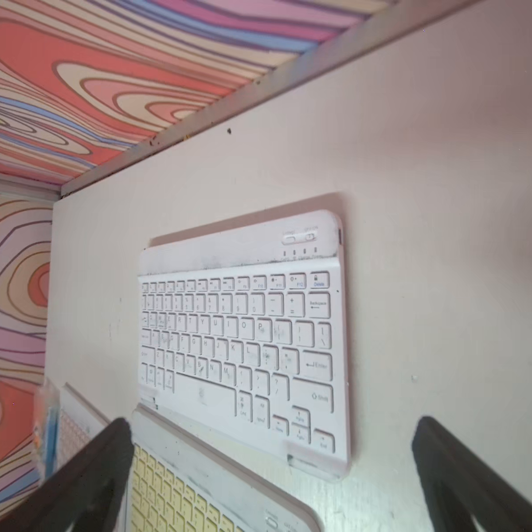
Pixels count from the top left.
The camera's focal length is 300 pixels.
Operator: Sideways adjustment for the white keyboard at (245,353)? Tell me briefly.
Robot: About 2.1 cm left.
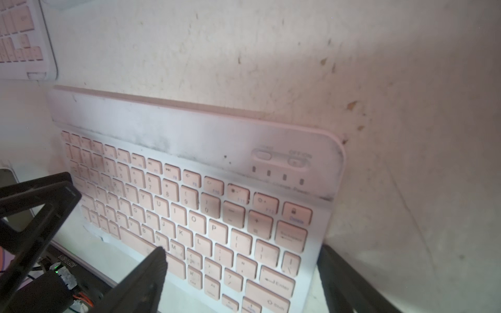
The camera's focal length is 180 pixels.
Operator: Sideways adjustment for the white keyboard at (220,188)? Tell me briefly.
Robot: About 1.5 cm left.
